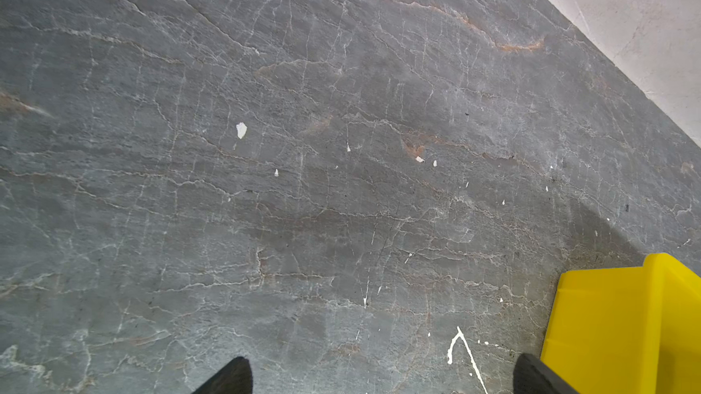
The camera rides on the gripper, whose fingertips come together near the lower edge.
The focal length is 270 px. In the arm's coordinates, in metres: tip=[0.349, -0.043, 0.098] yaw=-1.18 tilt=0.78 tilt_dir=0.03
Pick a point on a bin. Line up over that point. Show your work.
Bin: pixel (623, 347)
Where the gripper would land: (336, 343)
Offset right in the picture ≈ 0.171 m
Offset up in the picture ≈ -0.002 m
Picture right, in the arm's axes = (cos(yaw), sin(yaw)) = (cos(-1.18), sin(-1.18)) = (0.381, -0.925)
Picture up, in the arm's axes = (-sin(yaw), cos(yaw)) = (0.925, 0.381)
Move = offset right × picture right + offset up × picture up = 0.171 × (0.381, -0.925) + (-0.002) × (0.925, 0.381) = (0.063, -0.159) m
Goal = tip + move = (0.349, -0.043) + (0.063, -0.159) = (0.412, -0.202) m
Length of the move = √(0.063² + (-0.159)²) = 0.171 m
Lined up before moving (within 0.02 m)? 0.171 ≥ 0.02, so no
